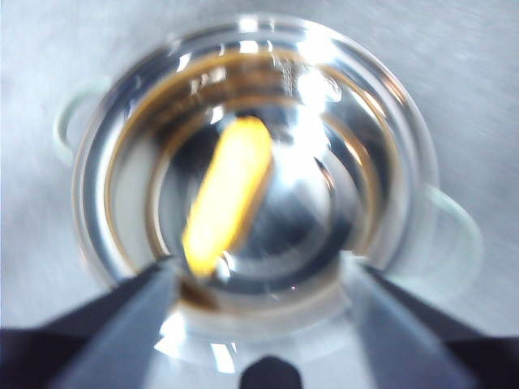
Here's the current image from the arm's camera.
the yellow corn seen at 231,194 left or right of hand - Left.
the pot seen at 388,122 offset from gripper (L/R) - Right by 8.7 cm.
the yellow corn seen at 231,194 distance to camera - 27.0 cm.
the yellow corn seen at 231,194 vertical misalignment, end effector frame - Down by 2.7 cm.
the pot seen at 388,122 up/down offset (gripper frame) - Up by 2.5 cm.
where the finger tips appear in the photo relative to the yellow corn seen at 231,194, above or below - Below.
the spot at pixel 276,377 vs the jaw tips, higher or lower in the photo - Lower.
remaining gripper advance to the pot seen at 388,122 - 15.7 cm.
